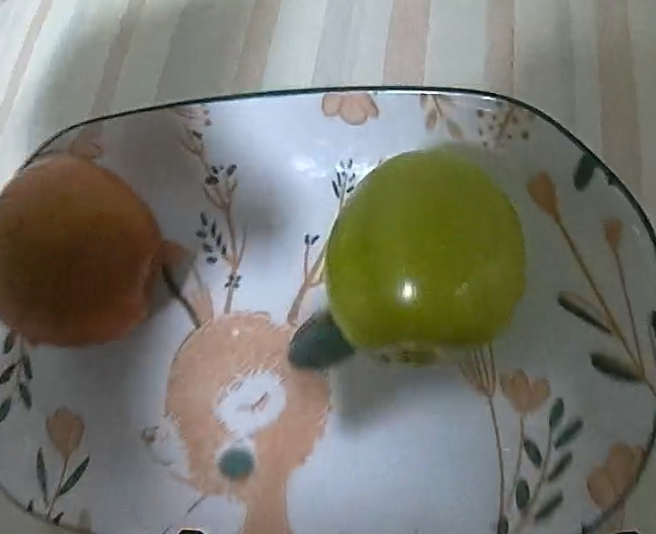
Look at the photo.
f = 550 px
How do the flowery plate at x=625, y=445 and point x=382, y=105 compare, which is closer to the camera? -> The flowery plate at x=625, y=445.
How do the slightly blurry red apple at x=71, y=252 and point x=582, y=104 compare, which is closer to the camera? -> The slightly blurry red apple at x=71, y=252.
How do point x=68, y=83 and point x=525, y=478 compare, which is closer to the camera? -> Point x=525, y=478.
How do point x=433, y=379 and point x=127, y=45 compare, which is closer to the camera? -> Point x=433, y=379.
I need the actual distance from point x=433, y=379 to point x=525, y=478, not the on-screen one. Give it in inches. -> About 1.7 in.
Looking at this photo, what's the depth of point x=439, y=97, in inches? -> About 6.7 in.
